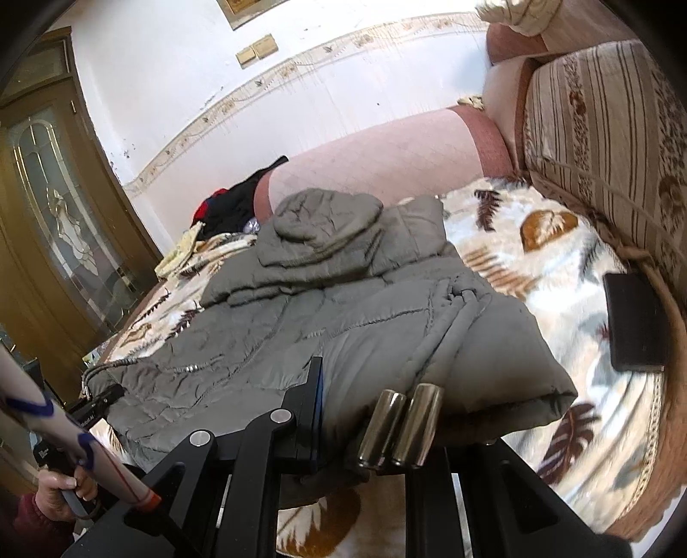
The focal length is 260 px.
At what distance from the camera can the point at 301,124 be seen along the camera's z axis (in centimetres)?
84.6

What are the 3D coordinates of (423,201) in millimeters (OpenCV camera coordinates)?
(155, -176, 449)

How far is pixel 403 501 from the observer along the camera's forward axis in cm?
16.7

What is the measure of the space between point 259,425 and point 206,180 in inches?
50.82

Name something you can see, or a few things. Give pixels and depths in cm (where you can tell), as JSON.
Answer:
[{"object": "grey quilted hooded jacket", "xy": [300, 334]}, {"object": "striped cushion", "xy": [601, 128]}, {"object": "leaf-patterned blanket", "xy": [537, 257], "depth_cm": 31.0}]

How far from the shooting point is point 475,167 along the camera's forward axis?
22.30 inches

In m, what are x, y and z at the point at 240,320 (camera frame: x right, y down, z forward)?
(-0.168, 0.041, 0.427)

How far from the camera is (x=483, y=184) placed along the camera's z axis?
21.64 inches

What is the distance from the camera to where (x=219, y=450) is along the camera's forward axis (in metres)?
0.065

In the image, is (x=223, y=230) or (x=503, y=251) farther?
(x=223, y=230)

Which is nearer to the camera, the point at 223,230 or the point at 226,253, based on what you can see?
the point at 226,253

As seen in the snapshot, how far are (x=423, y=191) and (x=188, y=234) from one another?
94.6 cm

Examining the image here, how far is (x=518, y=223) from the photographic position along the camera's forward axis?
0.383 meters

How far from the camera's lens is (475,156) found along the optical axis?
21.86 inches

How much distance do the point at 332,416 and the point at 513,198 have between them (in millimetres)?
573

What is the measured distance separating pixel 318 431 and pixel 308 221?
0.443 meters

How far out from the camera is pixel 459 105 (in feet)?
2.082

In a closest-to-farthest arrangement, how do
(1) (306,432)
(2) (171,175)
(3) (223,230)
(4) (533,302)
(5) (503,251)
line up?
(1) (306,432), (4) (533,302), (5) (503,251), (3) (223,230), (2) (171,175)
